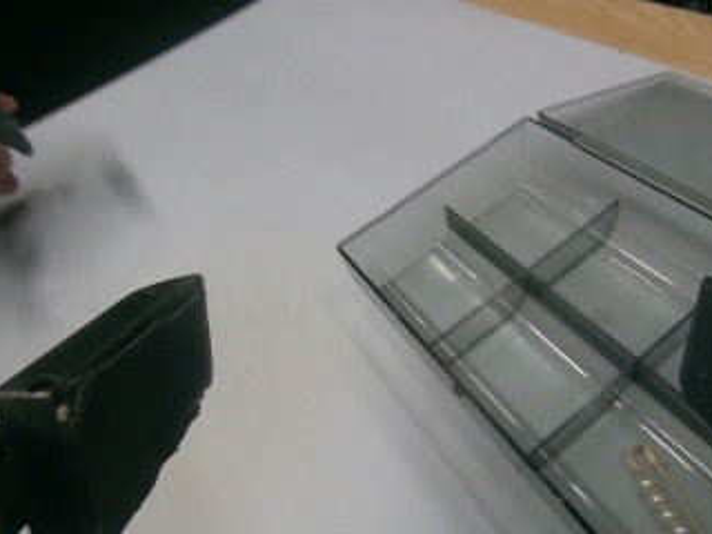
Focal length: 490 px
Could you estimate how far the gold clip is from the camera? In m, please. Answer: Estimated at 0.168 m.
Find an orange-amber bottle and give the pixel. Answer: I don't see an orange-amber bottle.
I'd like the distance from the camera to point (599, 103). In m, please. Answer: Estimated at 0.299 m.
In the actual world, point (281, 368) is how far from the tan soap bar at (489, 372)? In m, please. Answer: The camera can't see the tan soap bar from here.
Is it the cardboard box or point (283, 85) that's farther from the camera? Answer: No cardboard box in view, so I can't say.
